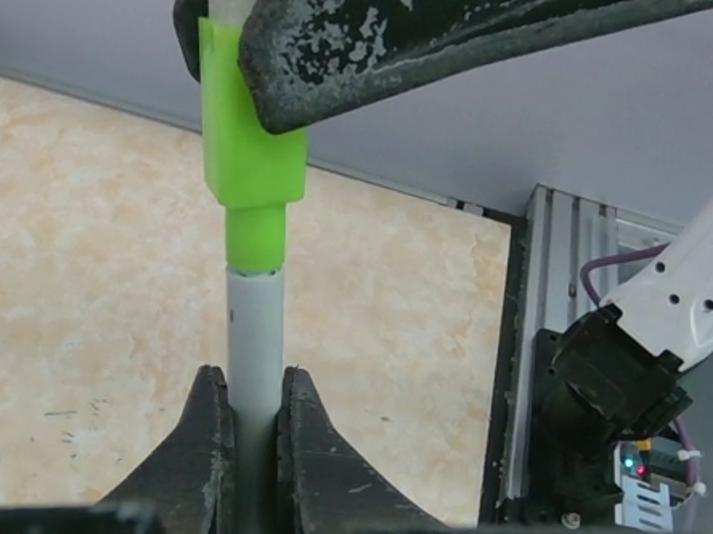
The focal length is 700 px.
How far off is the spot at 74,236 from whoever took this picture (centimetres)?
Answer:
Looks like 63.7 centimetres.
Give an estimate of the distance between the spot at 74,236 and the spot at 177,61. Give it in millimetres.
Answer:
Somewhere around 277 millimetres.
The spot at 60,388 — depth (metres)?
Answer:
Approximately 0.528 metres.
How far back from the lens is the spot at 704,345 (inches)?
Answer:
18.2 inches from the camera.
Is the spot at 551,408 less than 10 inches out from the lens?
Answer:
No
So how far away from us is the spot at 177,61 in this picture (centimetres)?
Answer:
It's about 80.5 centimetres away.
